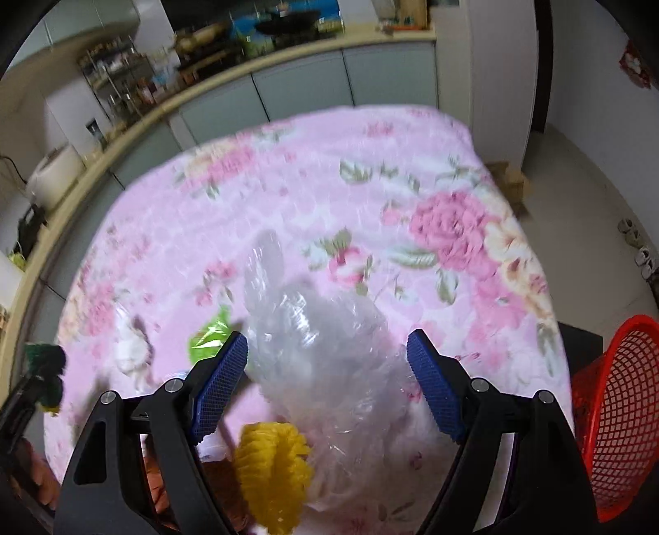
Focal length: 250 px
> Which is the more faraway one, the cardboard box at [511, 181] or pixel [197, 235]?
The cardboard box at [511, 181].
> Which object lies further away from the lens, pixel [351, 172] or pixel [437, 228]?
Pixel [351, 172].
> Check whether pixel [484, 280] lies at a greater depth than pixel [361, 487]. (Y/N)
Y.
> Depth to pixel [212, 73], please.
About 81.2 cm.
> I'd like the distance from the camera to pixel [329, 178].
About 23.8 cm.
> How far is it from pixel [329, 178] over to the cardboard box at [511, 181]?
About 94.3 cm.
